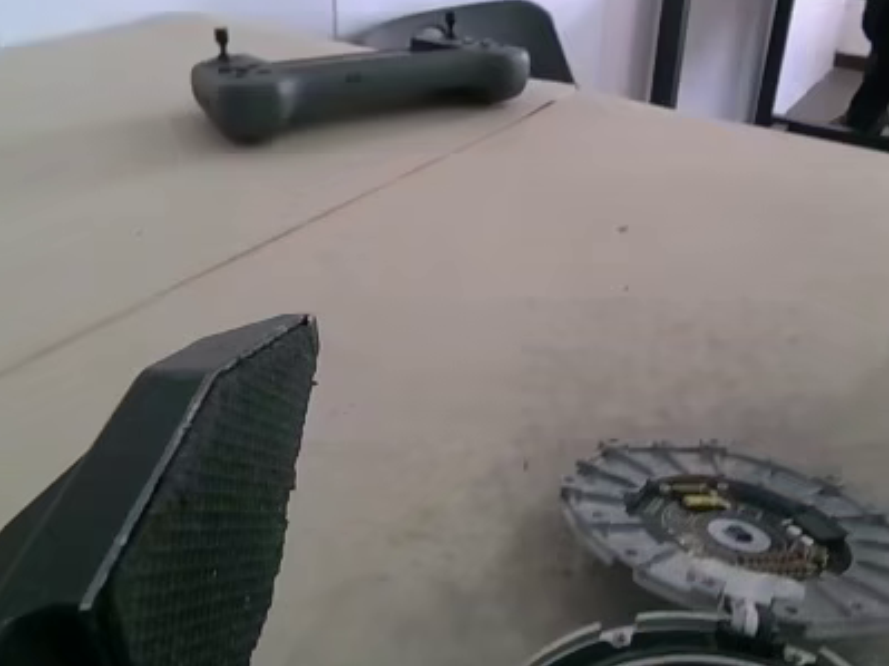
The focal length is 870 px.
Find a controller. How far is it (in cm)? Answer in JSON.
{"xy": [250, 99], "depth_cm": 45.1}
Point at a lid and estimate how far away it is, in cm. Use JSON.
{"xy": [723, 529], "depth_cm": 21.9}
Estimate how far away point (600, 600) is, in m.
0.21
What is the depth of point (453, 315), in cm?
32.6
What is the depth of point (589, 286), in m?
0.35
